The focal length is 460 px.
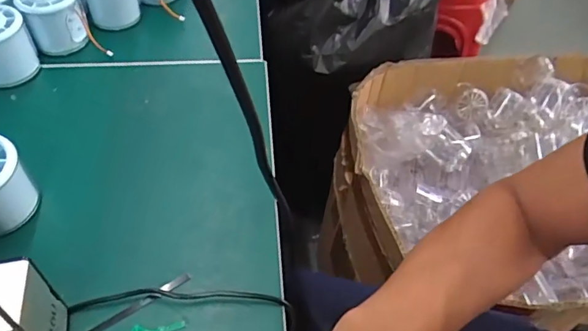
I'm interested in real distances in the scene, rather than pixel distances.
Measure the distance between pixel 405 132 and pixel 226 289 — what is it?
45.8 cm

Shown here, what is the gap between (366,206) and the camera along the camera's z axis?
68.2cm

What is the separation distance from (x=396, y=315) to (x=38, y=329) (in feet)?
0.709

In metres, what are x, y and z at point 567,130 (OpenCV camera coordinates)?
(0.431, -0.055, 0.736)

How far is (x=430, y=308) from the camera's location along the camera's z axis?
0.319 metres

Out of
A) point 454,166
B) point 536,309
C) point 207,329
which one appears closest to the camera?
point 207,329

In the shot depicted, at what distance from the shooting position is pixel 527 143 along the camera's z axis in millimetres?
811

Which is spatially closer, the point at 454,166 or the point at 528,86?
the point at 454,166

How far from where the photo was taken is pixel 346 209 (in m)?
0.775

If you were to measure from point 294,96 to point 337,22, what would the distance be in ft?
0.512

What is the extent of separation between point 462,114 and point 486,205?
0.442 metres

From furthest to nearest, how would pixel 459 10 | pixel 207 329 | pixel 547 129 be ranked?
pixel 459 10
pixel 547 129
pixel 207 329

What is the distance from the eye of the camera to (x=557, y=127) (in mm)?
778

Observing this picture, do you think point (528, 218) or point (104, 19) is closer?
point (528, 218)

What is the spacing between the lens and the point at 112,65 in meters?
0.459

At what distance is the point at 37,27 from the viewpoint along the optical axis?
44.0 centimetres

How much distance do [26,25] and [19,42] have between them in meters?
0.019

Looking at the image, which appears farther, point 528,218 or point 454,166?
point 454,166

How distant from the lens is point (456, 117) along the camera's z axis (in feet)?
2.695

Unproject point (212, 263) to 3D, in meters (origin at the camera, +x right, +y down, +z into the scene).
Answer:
(-0.059, 0.071, 0.341)

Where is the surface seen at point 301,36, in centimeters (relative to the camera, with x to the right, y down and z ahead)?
(1.3, -21.3, 75.3)

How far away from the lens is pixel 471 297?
0.350 meters

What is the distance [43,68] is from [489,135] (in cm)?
67.9
